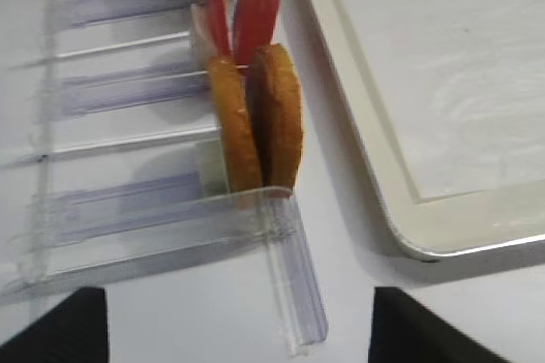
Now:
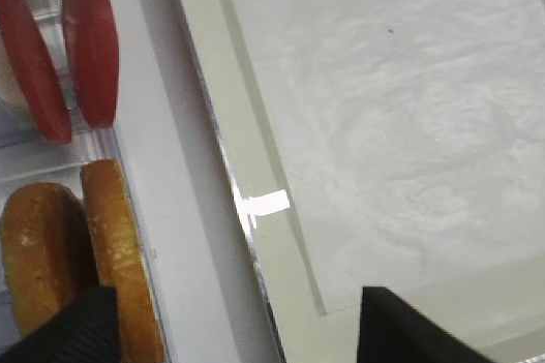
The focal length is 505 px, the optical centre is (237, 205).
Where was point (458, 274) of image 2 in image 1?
[537, 183]
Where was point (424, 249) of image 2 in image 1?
[505, 164]
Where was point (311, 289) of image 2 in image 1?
[409, 186]
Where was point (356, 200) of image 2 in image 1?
[444, 130]
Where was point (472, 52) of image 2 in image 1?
[534, 43]
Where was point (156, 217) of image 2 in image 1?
hidden
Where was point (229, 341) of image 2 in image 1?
[340, 219]
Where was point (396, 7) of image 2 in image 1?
[471, 18]
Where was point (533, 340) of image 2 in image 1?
out of view
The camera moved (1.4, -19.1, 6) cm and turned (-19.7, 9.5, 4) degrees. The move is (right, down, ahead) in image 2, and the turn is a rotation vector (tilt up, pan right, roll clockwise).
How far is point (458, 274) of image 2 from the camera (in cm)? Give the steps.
Same point in image 1: (537, 183)
Lens distortion: small
Without the rotation = (537, 183) rotated by (19.7, -9.5, -4) degrees = (443, -10)
Shift in y = -10 - 274 = -284 px
Pixels from centre = -10 - 205 = -215 px
Depth = (focal length * move down - pixels from centre * move ahead) / shift = (505 * (-19.1) - (-215) * 6) / (-284) = (-9645.5 - (-1290)) / (-284) = -8355.5 / (-284) = 29.4 cm
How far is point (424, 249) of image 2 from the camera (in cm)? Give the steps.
Same point in image 1: (505, 164)
Lens distortion: small
Without the rotation = (505, 164) rotated by (19.7, -9.5, -4) degrees = (415, -30)
Shift in y = -30 - 249 = -279 px
Pixels from centre = -30 - 205 = -235 px
Depth = (focal length * move down - pixels from centre * move ahead) / shift = (505 * (-19.1) - (-235) * 6) / (-279) = (-9645.5 - (-1410)) / (-279) = -8235.5 / (-279) = 29.5 cm
